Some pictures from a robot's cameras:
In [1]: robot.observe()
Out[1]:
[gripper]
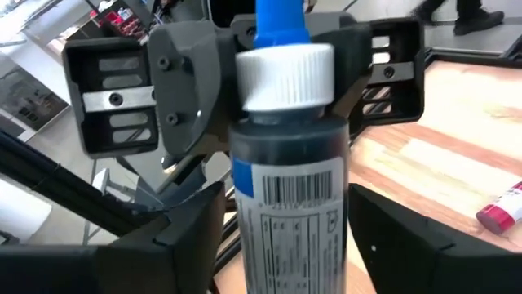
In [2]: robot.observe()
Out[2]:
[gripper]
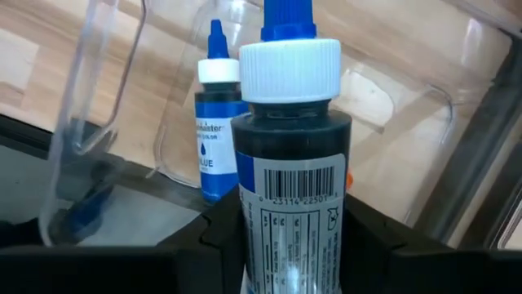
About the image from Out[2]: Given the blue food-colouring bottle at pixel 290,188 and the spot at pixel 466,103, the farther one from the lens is the spot at pixel 466,103.
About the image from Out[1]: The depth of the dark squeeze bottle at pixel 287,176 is 7 centimeters.
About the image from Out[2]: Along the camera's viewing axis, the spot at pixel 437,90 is 23 centimeters out.
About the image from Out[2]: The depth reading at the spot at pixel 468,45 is 22 centimeters.
